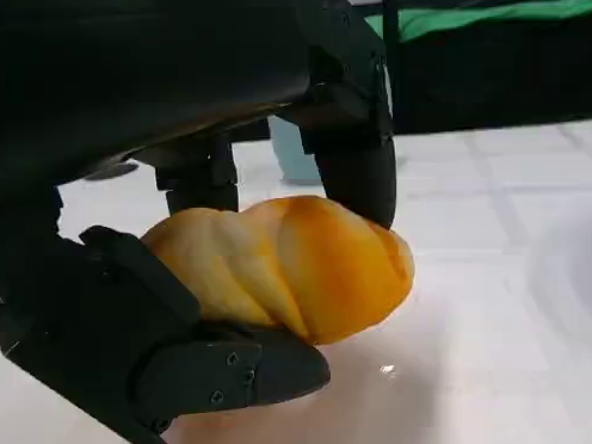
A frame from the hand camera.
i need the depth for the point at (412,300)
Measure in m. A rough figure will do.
It's roughly 0.23 meters from the lens.
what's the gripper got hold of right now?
It's holding a golden-brown bread roll, possibly a toy one.
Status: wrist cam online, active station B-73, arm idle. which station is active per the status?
The active station is B-73.
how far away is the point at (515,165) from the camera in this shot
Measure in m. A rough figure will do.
Its depth is about 0.38 meters.
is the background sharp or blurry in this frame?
The background is blurry.
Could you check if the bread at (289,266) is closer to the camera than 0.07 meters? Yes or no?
No
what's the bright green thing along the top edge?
It looks like green fabric or sheeting, though it's too blurry to be certain.
